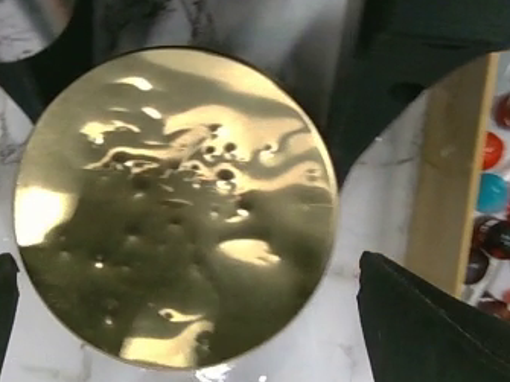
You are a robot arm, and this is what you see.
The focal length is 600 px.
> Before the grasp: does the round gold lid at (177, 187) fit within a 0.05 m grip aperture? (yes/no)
no
